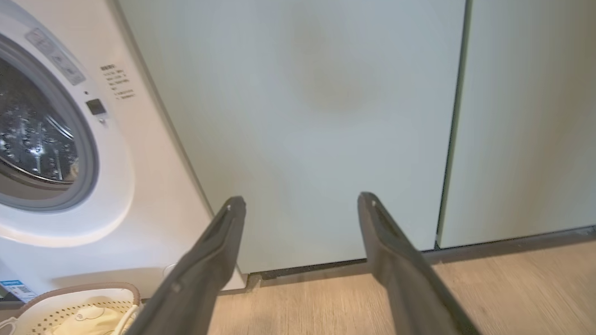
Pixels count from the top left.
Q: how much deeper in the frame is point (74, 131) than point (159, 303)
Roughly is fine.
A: 36cm.
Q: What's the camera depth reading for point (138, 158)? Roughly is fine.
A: 44cm.
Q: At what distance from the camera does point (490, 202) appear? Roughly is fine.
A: 50cm.
